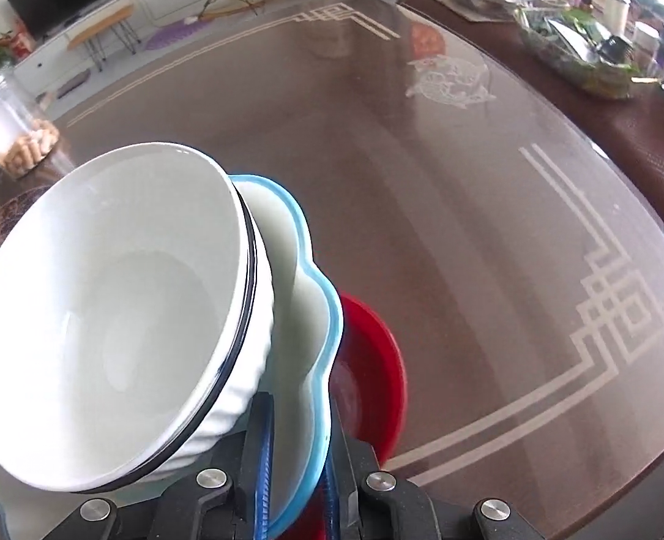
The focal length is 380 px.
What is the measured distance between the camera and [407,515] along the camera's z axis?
0.062m

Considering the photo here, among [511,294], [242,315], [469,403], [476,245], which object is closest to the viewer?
[242,315]

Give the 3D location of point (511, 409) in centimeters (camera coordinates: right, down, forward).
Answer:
(9.9, 7.2, 17.7)

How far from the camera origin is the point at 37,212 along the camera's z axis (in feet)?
0.362

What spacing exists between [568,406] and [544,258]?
95 mm

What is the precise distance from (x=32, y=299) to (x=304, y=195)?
0.201m

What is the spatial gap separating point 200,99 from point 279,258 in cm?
36.0

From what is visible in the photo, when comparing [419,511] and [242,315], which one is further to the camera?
[242,315]

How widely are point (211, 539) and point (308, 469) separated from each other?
0.100 feet

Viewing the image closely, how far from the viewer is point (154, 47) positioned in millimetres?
1864

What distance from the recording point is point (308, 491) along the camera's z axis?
79 millimetres

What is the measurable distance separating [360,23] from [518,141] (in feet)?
0.973

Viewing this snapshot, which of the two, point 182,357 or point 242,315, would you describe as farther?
point 182,357

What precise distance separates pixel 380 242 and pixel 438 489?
0.500 ft

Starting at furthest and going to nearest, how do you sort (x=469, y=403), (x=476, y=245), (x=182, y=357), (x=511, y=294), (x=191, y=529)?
(x=476, y=245) > (x=511, y=294) > (x=469, y=403) > (x=182, y=357) > (x=191, y=529)

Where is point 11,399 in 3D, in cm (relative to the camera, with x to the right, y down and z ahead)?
(-11.1, 4.3, 9.1)

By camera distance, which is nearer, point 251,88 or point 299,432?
point 299,432

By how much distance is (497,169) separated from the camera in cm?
26.4

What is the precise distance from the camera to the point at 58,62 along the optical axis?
6.175 feet

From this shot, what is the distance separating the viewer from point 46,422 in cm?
9.6

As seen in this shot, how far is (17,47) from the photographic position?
1.634 meters

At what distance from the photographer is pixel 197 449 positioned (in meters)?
0.079

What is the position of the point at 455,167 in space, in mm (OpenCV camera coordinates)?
(94, -79, 270)
